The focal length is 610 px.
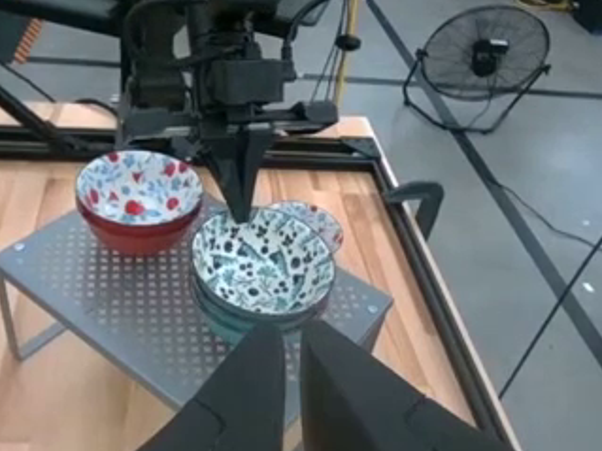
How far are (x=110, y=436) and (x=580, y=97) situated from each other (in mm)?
3456

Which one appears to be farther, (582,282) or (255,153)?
(582,282)

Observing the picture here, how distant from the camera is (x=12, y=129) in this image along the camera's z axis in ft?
3.042

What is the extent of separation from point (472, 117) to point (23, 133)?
2.516 m

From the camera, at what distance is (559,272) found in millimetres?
2274

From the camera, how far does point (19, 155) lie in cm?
90.1

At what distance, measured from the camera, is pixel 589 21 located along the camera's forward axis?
4.384m

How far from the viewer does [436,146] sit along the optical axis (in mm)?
2818

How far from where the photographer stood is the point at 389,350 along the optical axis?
29.90 inches

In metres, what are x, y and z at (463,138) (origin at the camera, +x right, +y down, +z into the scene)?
(0.735, -0.397, 2.913)

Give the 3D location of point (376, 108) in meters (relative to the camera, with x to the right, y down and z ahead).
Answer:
(0.352, -0.560, 3.012)

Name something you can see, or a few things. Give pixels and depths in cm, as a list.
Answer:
- red bowl (140, 199): 57.0 cm
- teal bowl (265, 261): 49.8 cm

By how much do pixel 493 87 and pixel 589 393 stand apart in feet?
5.147

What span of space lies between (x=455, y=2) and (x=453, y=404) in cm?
408.5

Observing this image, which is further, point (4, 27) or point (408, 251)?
point (4, 27)

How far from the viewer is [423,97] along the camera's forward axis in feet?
10.387

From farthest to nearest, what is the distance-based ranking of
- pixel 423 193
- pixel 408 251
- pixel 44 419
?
pixel 423 193
pixel 408 251
pixel 44 419

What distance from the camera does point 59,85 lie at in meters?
2.633
